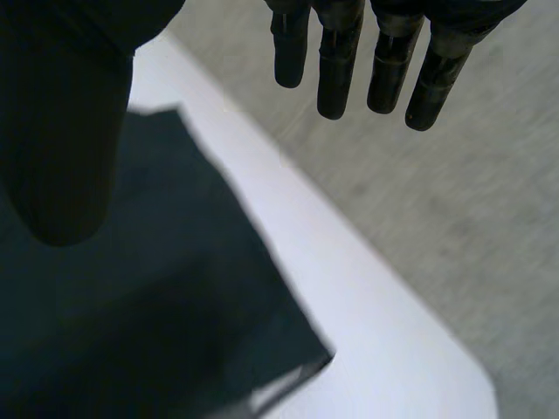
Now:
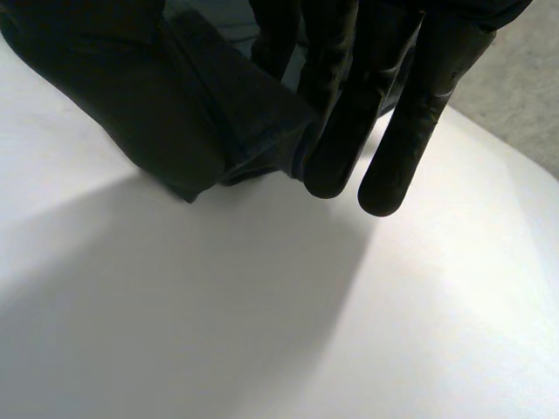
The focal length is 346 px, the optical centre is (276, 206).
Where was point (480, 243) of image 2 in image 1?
out of view
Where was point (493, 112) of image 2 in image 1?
[447, 309]
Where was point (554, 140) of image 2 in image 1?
[493, 347]
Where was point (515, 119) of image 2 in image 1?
[465, 320]
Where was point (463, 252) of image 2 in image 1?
out of view
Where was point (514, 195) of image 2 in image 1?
out of view
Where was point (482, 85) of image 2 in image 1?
[442, 286]
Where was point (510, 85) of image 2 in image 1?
[464, 293]
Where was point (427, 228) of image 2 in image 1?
out of view
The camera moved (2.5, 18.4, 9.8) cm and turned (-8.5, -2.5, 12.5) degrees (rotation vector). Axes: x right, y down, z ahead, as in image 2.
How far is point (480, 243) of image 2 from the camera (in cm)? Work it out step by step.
In image 1: out of view, so can't triangulate
Depth by eye ≈ 23.9 cm
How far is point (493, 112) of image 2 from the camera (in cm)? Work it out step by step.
In image 1: (447, 309)
Lens distortion: small
Without the rotation = (447, 309) rotated by (8.5, 2.5, -12.5) degrees = (474, 217)
Parallax in y = 217 − 112 = 105 px
Pixels from centre = 217 − 206 = 11 px
Depth = (focal length × move down − pixels from centre × move ahead) ÷ parallax = (346 × 18.4 − 11 × 9.8) ÷ 105 = (6366.4 − 107.8) ÷ 105 = 6258.6 ÷ 105 = 59.6 cm
